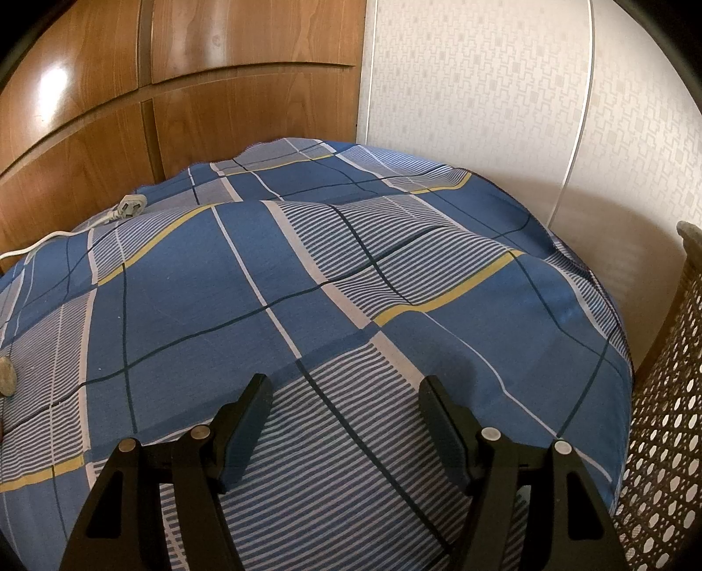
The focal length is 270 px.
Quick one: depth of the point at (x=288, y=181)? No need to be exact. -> I'd say 29 centimetres.
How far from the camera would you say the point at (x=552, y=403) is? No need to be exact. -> Depth: 11 centimetres.
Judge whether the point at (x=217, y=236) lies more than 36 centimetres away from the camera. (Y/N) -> N
